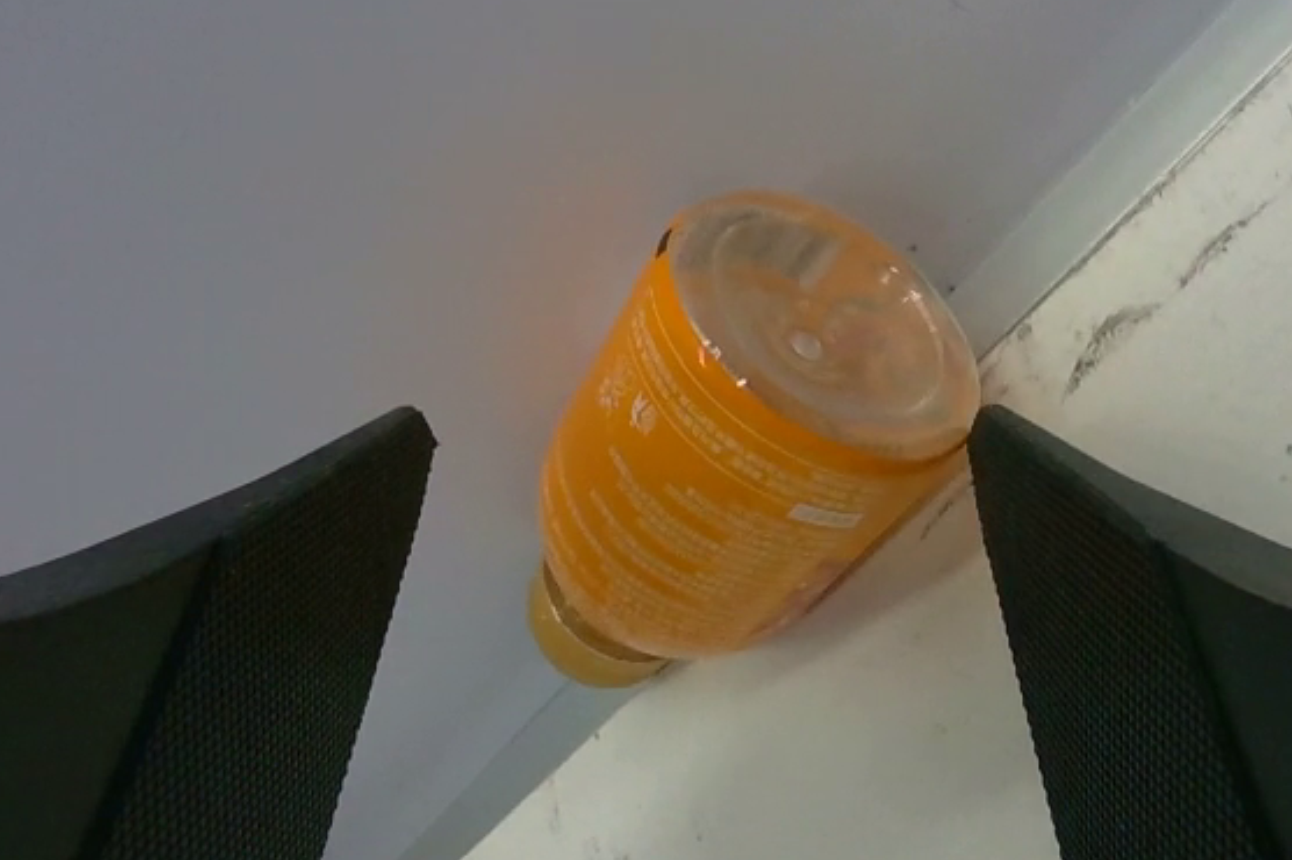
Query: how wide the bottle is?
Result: Somewhere near 2.2 inches.
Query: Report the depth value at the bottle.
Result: Approximately 5.2 inches.
